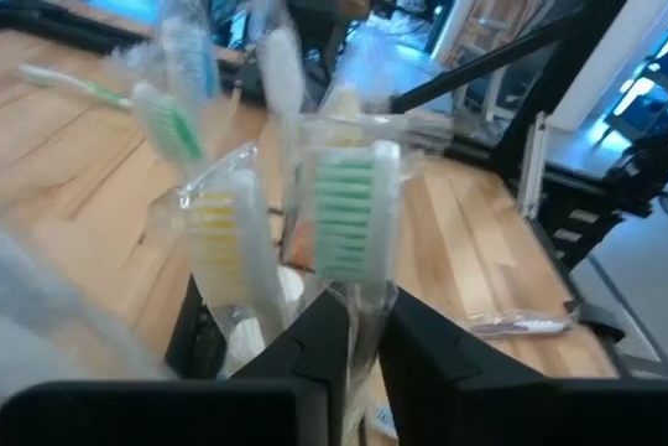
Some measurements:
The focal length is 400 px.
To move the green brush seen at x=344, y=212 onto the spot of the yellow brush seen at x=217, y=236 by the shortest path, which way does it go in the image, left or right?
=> Left
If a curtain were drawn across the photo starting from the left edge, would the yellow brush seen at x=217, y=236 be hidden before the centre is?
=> Yes
